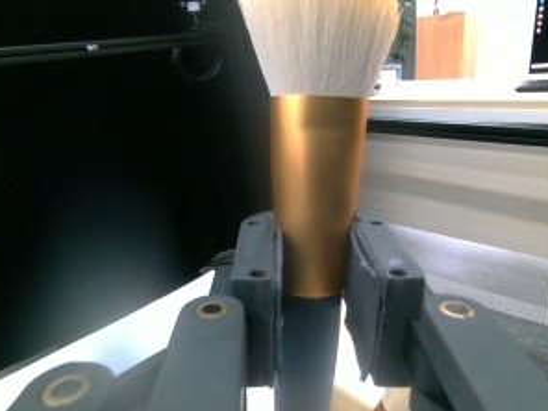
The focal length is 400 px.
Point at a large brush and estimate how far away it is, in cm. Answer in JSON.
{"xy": [319, 67], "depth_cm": 7.6}
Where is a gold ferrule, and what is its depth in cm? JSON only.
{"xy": [319, 123], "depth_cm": 7.5}
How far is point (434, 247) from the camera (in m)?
1.505
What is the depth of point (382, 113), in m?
1.202
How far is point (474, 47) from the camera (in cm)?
296.4
